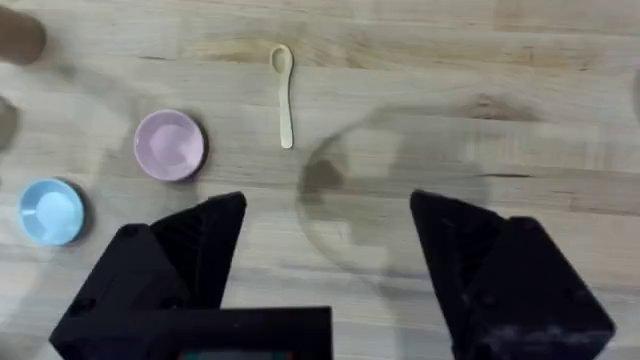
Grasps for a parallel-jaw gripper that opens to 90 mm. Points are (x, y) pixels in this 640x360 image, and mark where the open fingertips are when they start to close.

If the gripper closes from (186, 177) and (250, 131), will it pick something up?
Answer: No

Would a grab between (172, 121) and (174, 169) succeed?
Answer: No

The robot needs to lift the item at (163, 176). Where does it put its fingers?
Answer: [[172, 104], [174, 185]]

